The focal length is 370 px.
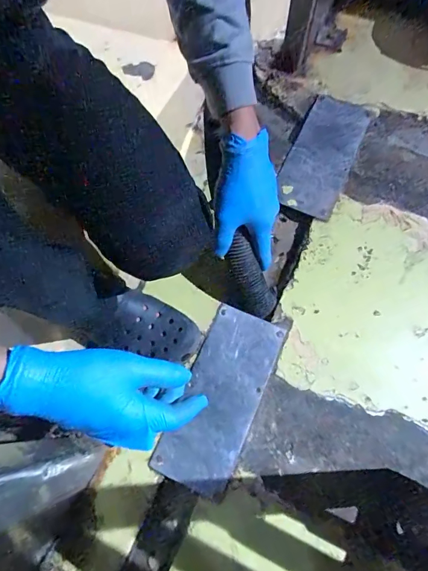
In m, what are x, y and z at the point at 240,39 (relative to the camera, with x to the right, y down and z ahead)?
(0.030, -0.272, 0.411)

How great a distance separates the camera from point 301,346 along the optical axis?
56.0 centimetres

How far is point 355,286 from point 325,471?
278 mm

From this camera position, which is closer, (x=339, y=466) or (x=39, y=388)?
(x=39, y=388)

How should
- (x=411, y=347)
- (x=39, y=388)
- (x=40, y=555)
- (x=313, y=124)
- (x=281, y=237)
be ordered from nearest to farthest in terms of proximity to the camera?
1. (x=39, y=388)
2. (x=40, y=555)
3. (x=411, y=347)
4. (x=281, y=237)
5. (x=313, y=124)

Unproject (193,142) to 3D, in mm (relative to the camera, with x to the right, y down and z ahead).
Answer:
(-40, -274, 712)

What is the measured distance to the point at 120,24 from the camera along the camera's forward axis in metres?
0.789

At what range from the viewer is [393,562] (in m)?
0.465

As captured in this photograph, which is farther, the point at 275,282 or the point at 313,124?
the point at 313,124

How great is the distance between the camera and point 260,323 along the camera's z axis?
0.572 meters

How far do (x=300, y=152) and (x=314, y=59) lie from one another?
0.791 feet

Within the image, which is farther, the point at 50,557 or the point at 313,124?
the point at 313,124

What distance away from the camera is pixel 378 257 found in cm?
61.0

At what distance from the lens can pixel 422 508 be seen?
485 millimetres

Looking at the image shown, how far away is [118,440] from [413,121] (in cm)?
75.8

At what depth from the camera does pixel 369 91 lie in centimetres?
73.1

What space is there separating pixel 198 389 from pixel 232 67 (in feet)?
1.382

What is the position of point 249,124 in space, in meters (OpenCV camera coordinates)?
(0.043, -0.193, 0.445)

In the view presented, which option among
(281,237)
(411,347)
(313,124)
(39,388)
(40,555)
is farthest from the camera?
(313,124)

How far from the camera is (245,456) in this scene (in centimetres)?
51.3

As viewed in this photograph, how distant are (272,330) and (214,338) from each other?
90 mm

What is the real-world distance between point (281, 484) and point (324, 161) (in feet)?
1.788

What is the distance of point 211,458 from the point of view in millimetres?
510
